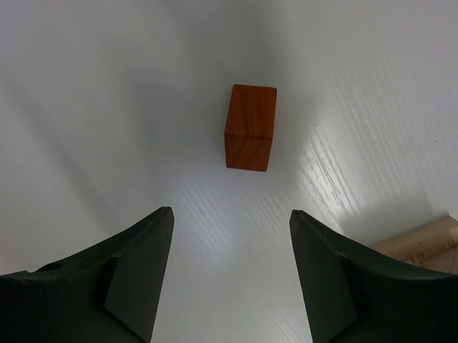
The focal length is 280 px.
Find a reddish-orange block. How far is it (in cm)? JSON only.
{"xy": [250, 127], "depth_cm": 17.2}
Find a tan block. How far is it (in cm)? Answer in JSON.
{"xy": [422, 243], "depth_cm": 19.4}
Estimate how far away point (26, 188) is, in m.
0.23
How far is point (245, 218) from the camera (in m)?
0.22
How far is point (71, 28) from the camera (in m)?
0.19
